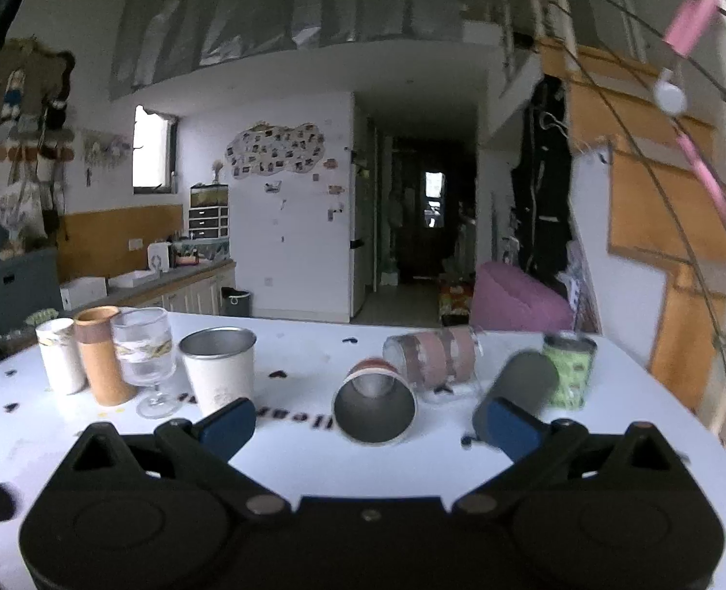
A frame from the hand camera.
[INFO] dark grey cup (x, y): 521,387
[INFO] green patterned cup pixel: 567,370
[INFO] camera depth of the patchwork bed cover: Not in frame
